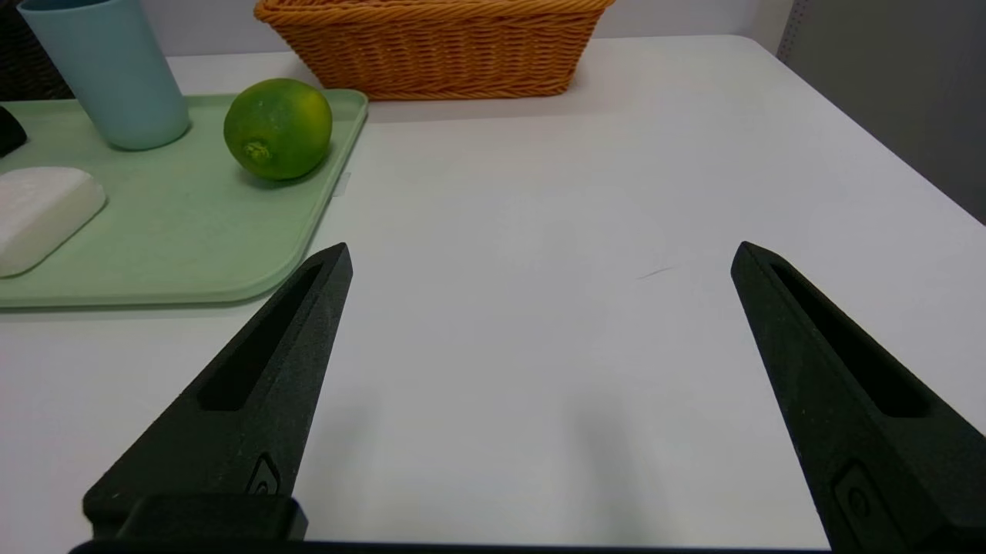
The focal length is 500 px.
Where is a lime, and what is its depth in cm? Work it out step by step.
Pixel: (279, 116)
Endpoints: (278, 78), (278, 179)
Size in pixels = 179 - 78 = 101 px
Actual size ≈ 6.5 cm
Distance = focal length * actual size / size in pixels = 500 * 6.5 / 101 = 32.2 cm
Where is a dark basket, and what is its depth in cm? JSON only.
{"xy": [32, 81], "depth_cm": 45.7}
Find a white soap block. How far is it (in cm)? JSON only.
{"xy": [52, 197], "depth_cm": 30.0}
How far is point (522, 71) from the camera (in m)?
0.433
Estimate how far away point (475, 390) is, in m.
0.221
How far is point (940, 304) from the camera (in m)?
0.248
